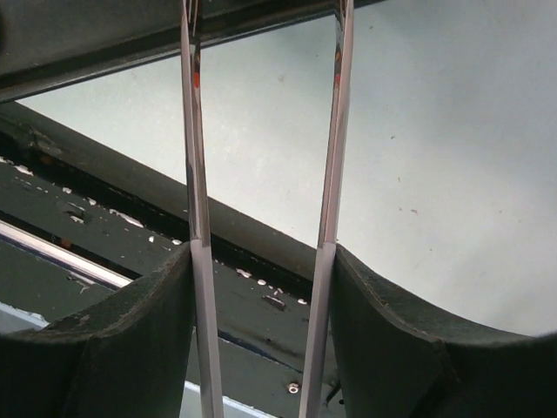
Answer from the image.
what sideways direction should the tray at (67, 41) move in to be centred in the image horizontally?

right

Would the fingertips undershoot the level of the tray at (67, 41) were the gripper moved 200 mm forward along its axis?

no

